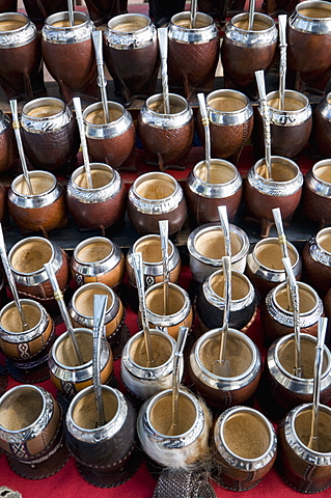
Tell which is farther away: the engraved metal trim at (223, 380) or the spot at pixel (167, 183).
Of the engraved metal trim at (223, 380) and the spot at pixel (167, 183), the camera is farther from the spot at pixel (167, 183).
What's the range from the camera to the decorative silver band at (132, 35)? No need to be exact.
Judging by eye, the decorative silver band at (132, 35) is 1184mm from the camera.
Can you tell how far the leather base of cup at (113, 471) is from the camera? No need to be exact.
The depth of the leather base of cup at (113, 471) is 959mm.
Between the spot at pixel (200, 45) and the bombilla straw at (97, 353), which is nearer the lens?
Comparing the bombilla straw at (97, 353) and the spot at pixel (200, 45), the smaller distance from the camera belongs to the bombilla straw at (97, 353).
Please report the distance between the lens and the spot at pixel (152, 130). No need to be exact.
The spot at pixel (152, 130) is at a depth of 1183mm.
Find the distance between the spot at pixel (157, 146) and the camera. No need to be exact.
From where the picture was taken, the spot at pixel (157, 146) is about 1205mm away.
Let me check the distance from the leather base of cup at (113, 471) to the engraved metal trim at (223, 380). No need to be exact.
The distance separating the leather base of cup at (113, 471) and the engraved metal trim at (223, 380) is roughly 175mm.
